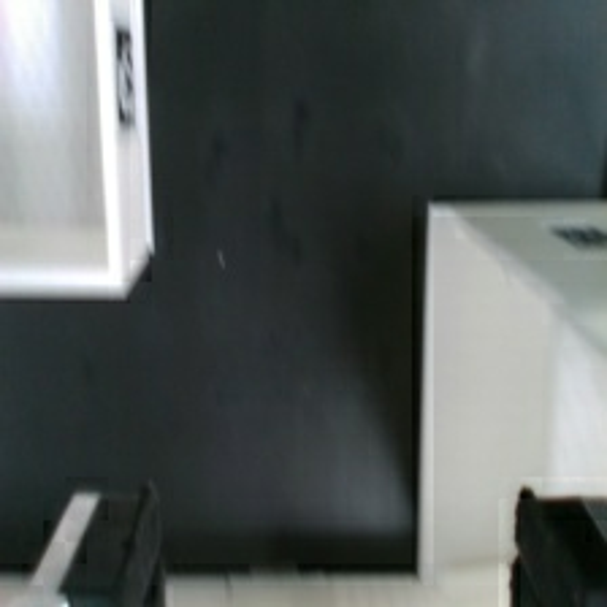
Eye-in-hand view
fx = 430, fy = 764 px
How far are the surface at (272, 470) and the surface at (169, 445) from each other in mm? -> 52 mm.
Can you tell how far the surface at (275, 218) is from the camera in mm? -> 201 mm.
depth of the surface at (323, 581)
Report lengths in mm. -> 230 mm.
